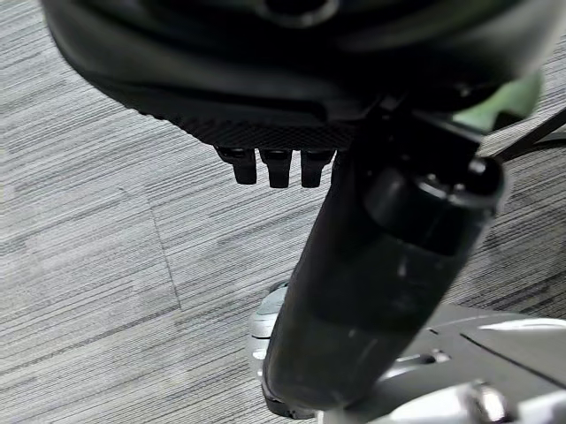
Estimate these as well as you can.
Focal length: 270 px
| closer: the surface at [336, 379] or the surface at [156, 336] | surface at [336, 379] |
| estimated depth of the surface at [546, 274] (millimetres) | 569 |
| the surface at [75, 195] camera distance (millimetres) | 622 |
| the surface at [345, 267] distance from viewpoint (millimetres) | 62 |
